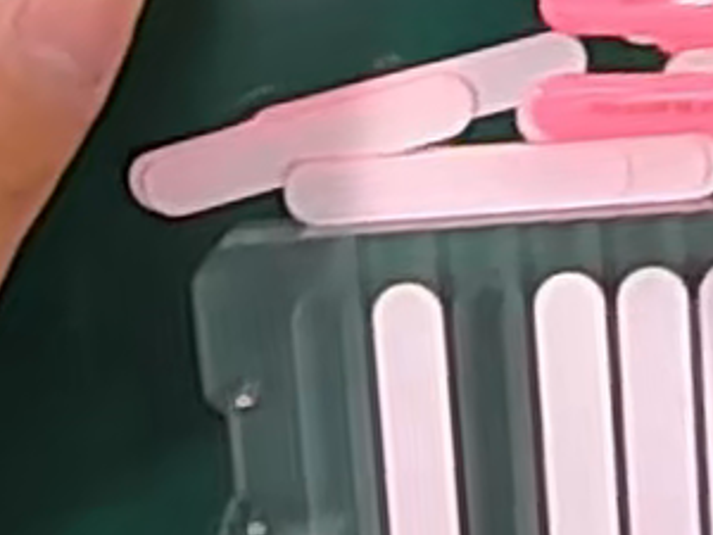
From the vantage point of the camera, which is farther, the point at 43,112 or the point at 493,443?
the point at 493,443

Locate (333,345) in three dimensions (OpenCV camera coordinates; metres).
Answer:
(-0.003, 0.012, 0.257)

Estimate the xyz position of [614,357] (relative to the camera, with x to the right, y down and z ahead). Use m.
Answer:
(0.038, 0.013, 0.254)

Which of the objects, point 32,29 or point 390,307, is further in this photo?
point 390,307

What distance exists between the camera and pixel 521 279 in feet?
0.827

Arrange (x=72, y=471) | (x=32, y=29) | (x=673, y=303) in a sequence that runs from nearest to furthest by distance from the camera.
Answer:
(x=32, y=29) → (x=673, y=303) → (x=72, y=471)

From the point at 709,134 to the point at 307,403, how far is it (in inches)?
2.84

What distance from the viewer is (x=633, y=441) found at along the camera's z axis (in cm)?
25.7

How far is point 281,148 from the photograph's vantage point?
0.260 meters

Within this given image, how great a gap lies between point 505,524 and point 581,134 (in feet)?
0.196

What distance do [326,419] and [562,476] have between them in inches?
1.42

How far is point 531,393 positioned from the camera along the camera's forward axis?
25.6cm

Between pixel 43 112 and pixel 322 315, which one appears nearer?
pixel 43 112

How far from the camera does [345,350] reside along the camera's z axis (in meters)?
0.257

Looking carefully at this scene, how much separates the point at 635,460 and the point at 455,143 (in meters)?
0.054

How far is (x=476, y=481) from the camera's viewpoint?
0.260 m

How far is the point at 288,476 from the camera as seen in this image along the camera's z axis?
0.262 metres

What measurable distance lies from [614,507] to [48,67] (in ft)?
0.356

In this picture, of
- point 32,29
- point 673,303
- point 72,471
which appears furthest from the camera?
point 72,471

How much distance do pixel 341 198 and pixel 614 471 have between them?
5.8 centimetres

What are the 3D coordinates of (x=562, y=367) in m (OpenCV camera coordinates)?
(0.030, 0.015, 0.255)

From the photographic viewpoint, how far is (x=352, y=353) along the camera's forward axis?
25.6 cm

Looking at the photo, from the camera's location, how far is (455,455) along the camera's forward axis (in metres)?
0.259
